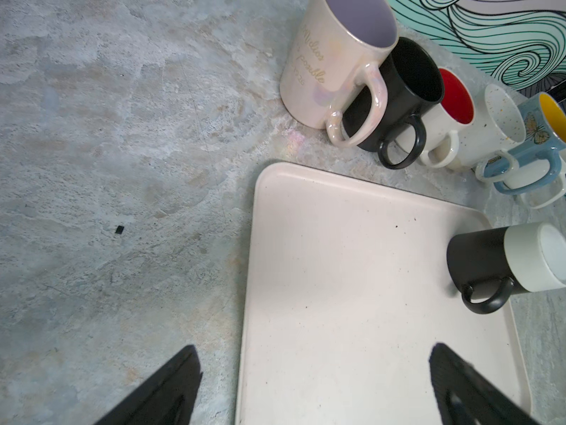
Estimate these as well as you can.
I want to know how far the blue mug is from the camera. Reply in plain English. Looks like 32.8 cm.
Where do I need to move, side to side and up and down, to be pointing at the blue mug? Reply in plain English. Jog 32.7 cm to the right and 4.8 cm up.
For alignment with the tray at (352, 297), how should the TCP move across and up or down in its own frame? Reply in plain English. The sideways and vertical offset from the gripper's axis to the tray at (352, 297) is 4.4 cm to the right and 9.8 cm down.
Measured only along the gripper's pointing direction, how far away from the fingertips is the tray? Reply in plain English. 13.3 cm in the pointing direction.
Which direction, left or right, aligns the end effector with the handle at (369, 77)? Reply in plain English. Right, as far as I can tell.
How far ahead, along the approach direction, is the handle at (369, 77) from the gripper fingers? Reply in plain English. Approx. 18.5 cm.
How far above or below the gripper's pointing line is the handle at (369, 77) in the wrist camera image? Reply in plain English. Looks like 9.8 cm up.
